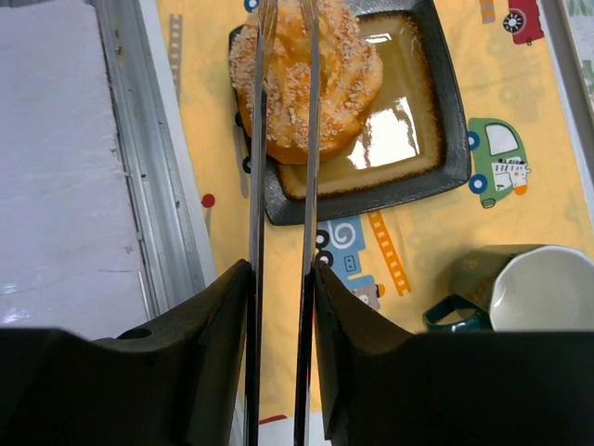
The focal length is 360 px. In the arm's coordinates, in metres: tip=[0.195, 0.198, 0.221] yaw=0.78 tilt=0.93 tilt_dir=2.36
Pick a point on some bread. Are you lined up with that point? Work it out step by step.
Bread: at (325, 88)
Going straight down, the gripper lands at: (295, 255)
Error right in the image ≈ 0.023 m
Error up in the image ≈ 0.126 m
Image right, in the arm's axes = (cos(yaw), sin(yaw)) = (cos(0.78), sin(0.78)) = (0.711, 0.703)
Image up, in the arm's axes = (-sin(yaw), cos(yaw)) = (-0.703, 0.711)
Move = error right × image right + error up × image up = 0.023 × (0.711, 0.703) + 0.126 × (-0.703, 0.711) = (-0.072, 0.106) m
Goal = tip + move = (0.195, 0.198) + (-0.072, 0.106) = (0.123, 0.304) m
Distance to move = √((-0.072)² + 0.106²) = 0.128 m
Lined up (within 0.02 m)? 0.128 ≥ 0.02, so no
